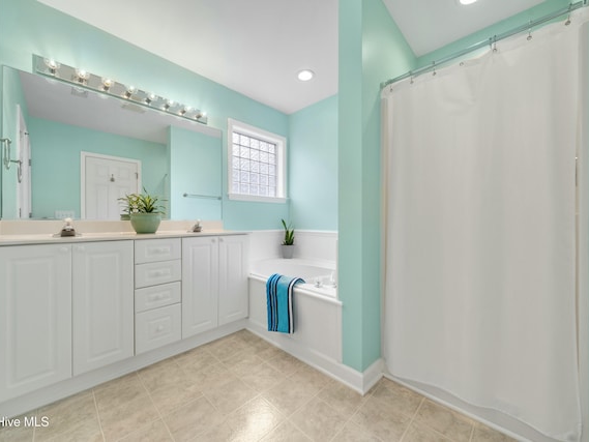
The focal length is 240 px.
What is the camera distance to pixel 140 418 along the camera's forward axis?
1232 mm

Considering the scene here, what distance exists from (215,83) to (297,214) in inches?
73.0

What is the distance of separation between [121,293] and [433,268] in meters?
1.98

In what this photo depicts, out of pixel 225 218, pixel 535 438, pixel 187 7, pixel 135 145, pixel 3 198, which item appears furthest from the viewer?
pixel 225 218

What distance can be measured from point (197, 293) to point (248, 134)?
1993 millimetres

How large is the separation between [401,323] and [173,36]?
2.81 m

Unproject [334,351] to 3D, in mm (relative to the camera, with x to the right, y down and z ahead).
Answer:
(266, 878, 1607)

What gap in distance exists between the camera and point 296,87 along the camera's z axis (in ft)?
8.90

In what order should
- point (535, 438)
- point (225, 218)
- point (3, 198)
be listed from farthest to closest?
point (225, 218), point (3, 198), point (535, 438)

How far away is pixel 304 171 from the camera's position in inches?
127

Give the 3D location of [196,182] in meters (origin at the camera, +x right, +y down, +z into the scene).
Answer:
(-1.03, -0.40, 2.40)

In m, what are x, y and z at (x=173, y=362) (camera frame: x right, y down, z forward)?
(-0.92, 1.06, 1.74)

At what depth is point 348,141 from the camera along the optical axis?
1.55 meters

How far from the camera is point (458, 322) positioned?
134 cm

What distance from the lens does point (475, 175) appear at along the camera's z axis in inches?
50.8

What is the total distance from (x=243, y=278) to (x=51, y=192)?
1604 mm

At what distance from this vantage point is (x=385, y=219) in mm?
1657

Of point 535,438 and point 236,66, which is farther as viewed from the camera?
point 236,66

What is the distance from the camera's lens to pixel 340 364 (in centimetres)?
158

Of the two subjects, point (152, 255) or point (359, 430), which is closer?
point (359, 430)

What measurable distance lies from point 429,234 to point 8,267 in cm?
229

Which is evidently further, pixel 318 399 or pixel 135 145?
pixel 135 145

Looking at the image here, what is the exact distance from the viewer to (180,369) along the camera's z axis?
5.47ft
